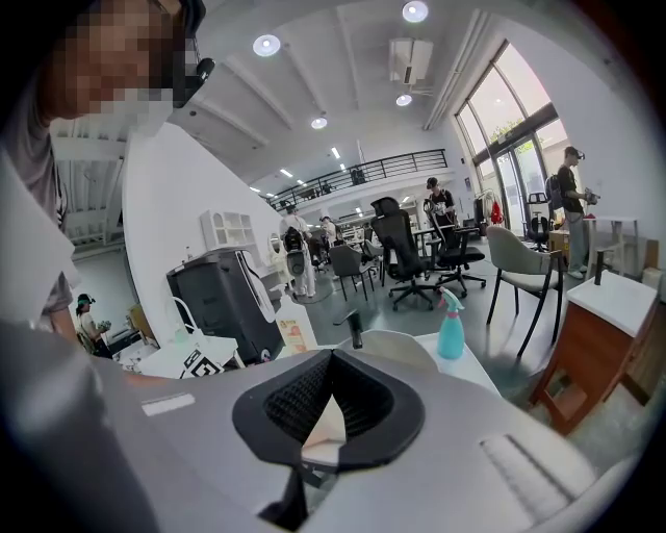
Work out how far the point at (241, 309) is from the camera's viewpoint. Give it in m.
1.156 metres.
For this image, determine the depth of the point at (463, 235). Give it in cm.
I'd say 135.6 centimetres.
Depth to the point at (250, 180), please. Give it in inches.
Maybe 248.7 inches.
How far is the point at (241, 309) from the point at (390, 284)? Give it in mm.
It comes to 2122 millimetres.
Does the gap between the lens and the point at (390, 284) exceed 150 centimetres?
yes
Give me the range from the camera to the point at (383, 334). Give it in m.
That's 0.461 metres.
